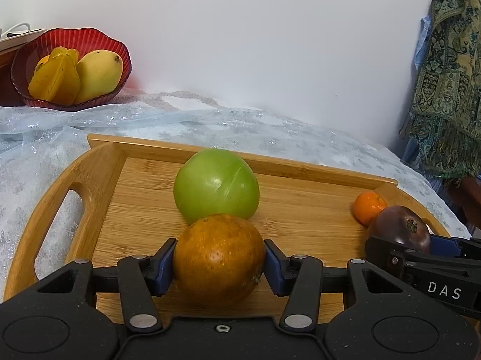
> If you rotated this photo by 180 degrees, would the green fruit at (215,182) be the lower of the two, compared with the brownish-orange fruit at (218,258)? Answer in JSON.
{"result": "yes"}
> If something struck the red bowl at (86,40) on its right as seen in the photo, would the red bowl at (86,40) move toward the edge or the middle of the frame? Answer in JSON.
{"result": "the edge"}
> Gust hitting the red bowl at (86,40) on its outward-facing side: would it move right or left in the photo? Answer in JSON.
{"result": "right"}
